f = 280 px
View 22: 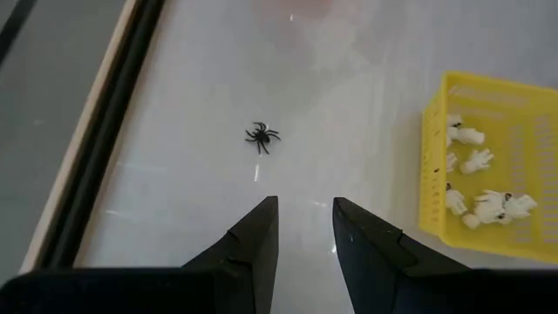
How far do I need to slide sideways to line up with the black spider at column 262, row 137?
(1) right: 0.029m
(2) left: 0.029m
(2)
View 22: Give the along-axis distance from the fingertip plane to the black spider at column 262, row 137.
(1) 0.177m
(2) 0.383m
(1)
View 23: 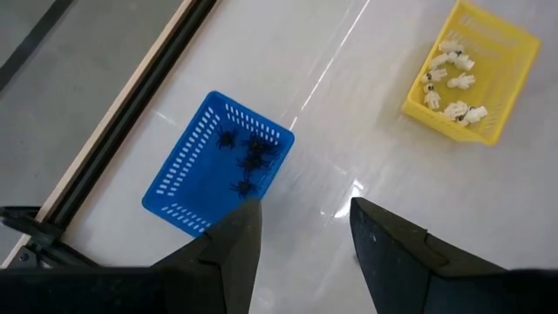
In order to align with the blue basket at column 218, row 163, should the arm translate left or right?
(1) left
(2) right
(1)
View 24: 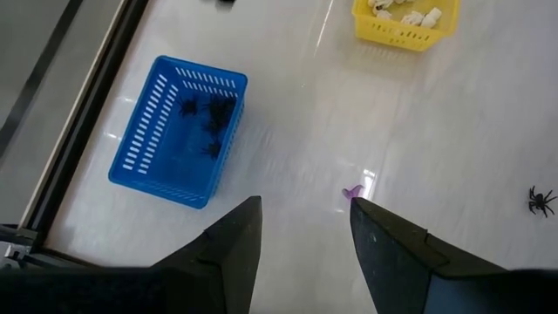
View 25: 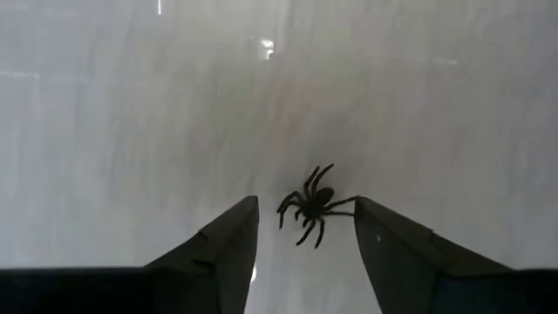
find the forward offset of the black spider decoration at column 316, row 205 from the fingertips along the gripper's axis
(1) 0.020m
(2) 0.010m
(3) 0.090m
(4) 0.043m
(2)
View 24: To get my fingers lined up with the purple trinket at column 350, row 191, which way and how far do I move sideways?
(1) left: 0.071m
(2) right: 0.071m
(2)
